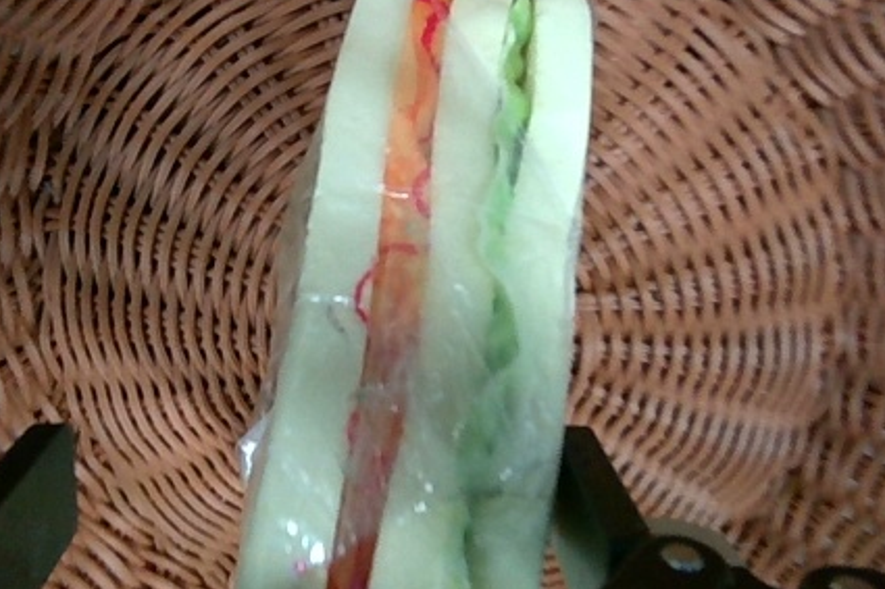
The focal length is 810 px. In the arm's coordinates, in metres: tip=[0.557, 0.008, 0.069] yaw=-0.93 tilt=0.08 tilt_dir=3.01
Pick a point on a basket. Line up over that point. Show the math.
Basket: pixel (65, 111)
Going straight down, the gripper lands at: (318, 437)
Gap right in the image ≈ -0.070 m
Gap up in the image ≈ 0.060 m
Image right, in the arm's axes = (cos(yaw), sin(yaw)) = (cos(-0.93), sin(-0.93)) = (0.598, -0.802)
Image up, in the arm's axes = (-sin(yaw), cos(yaw)) = (0.802, 0.598)
Move = gap right × image right + gap up × image up = -0.070 × (0.598, -0.802) + 0.060 × (0.802, 0.598) = (0.006, 0.092) m
Target = tip + move = (0.557, 0.008) + (0.006, 0.092) = (0.563, 0.100) m
Length of the move = √(0.006² + 0.092²) = 0.092 m
Already lined up (within 0.02 m)? 0.092 ≥ 0.02, so no
